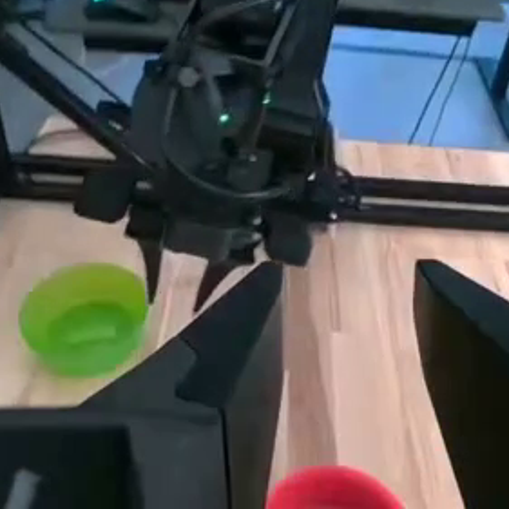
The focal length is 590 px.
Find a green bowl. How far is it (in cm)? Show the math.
Pixel: (86, 307)
Endpoints: (20, 320), (144, 320)
Size in the image = 144 - 20 = 124 px
Physical size ≈ 11.5 cm
Depth = focal length · physical size / size in the image = 590 · 11.5 / 124 = 54.7 cm
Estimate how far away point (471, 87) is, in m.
2.97
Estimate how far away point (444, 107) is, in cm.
277.6
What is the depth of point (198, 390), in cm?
6.0
